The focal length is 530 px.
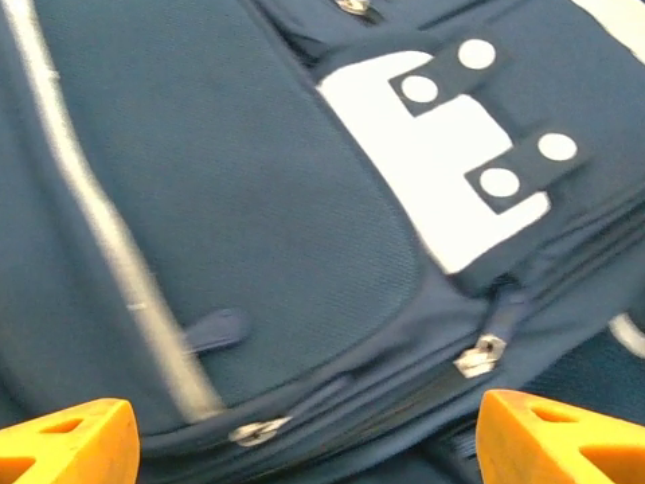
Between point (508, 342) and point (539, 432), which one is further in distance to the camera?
point (508, 342)

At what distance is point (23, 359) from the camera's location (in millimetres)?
168

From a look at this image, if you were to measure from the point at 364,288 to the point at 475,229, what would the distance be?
0.180 feet

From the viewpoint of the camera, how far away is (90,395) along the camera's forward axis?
167 millimetres

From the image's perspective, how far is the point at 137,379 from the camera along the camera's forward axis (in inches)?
6.68

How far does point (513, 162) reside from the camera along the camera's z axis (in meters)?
0.23

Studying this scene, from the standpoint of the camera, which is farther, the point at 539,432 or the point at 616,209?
the point at 616,209

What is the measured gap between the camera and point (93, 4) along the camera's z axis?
240 millimetres

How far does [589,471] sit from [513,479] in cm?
1.8

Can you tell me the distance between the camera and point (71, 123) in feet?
0.69

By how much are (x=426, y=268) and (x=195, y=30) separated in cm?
14.9

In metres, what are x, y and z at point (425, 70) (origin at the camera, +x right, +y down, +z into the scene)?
(0.048, -0.080, 0.246)

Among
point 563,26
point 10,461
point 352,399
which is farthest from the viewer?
point 563,26

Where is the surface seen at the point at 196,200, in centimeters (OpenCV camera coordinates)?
(-4.8, -1.6, 19.9)

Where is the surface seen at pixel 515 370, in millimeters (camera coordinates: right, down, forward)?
(73, 49, 204)

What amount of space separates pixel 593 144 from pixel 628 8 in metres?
0.09

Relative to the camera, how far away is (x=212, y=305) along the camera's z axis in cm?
18.4

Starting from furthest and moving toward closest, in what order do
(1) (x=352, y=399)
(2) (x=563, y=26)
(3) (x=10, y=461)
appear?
(2) (x=563, y=26) > (1) (x=352, y=399) > (3) (x=10, y=461)

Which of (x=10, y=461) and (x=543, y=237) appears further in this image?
(x=543, y=237)

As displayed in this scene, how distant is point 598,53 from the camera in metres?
0.25

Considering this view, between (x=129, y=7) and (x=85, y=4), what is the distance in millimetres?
21

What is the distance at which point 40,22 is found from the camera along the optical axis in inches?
9.09

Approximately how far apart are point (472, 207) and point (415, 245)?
0.03 metres
